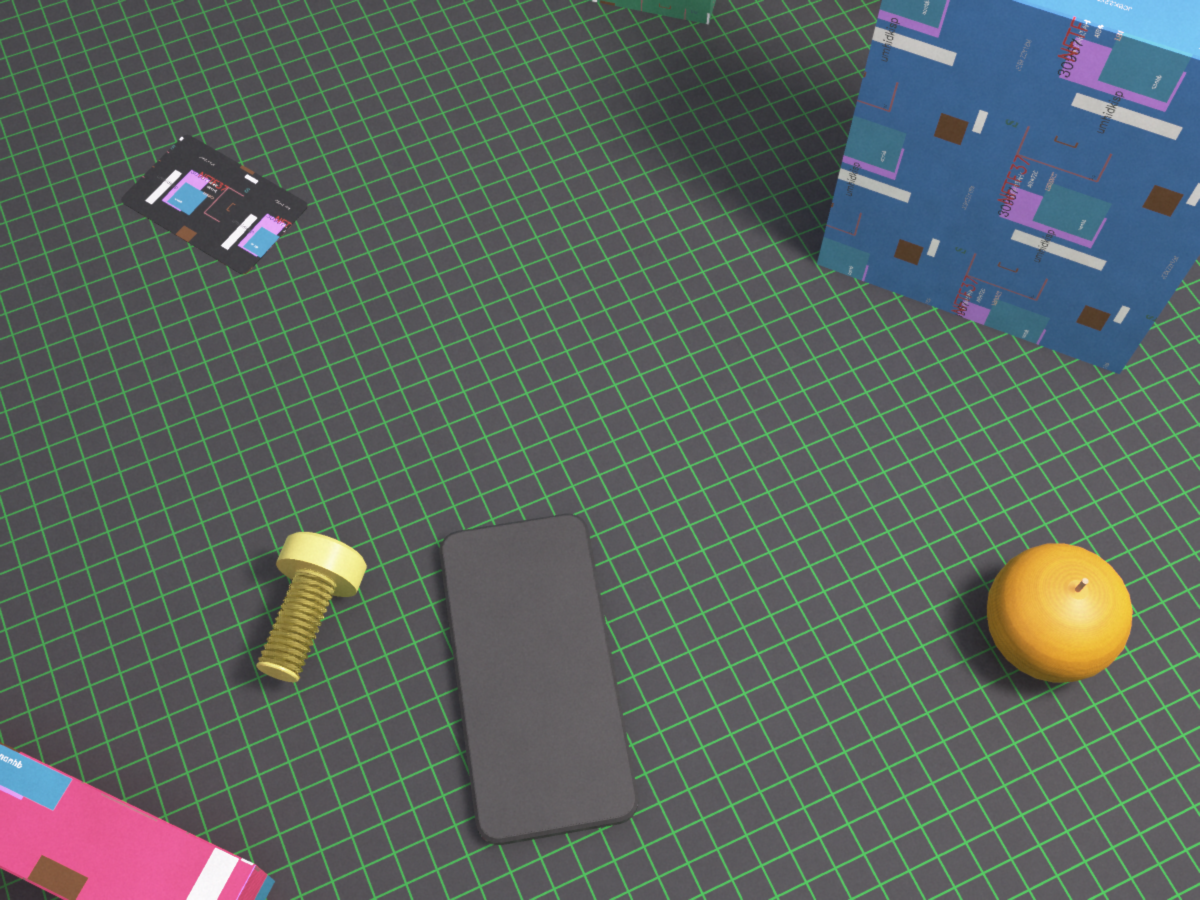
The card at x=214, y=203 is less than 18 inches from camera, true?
no
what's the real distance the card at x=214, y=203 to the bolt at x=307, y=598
roughly 9.6 inches
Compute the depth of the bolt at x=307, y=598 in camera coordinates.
roughly 24.4 inches
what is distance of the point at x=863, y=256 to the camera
roughly 27.8 inches
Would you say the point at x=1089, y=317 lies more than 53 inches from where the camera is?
no
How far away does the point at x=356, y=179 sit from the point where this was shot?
roughly 29.6 inches
